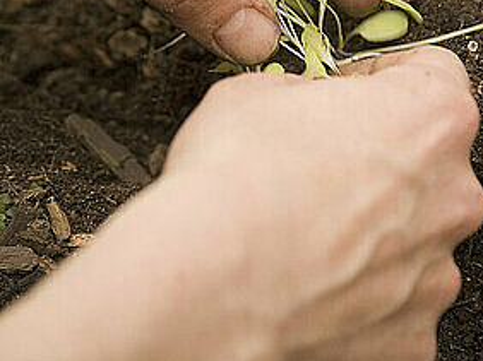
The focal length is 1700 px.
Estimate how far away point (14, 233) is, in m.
0.445
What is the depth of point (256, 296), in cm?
36.7
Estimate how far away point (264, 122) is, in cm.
38.6
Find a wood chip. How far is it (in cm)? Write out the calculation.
Pixel: (108, 151)
Edges: (69, 117), (146, 185)
Apparent span = sqrt((146 - 69)^2 + (185 - 117)^2) = 103 px
Real span: about 3.0 cm
Depth = focal length * real span / apparent span = 1700 * 3.0 / 103 = 49.5 cm
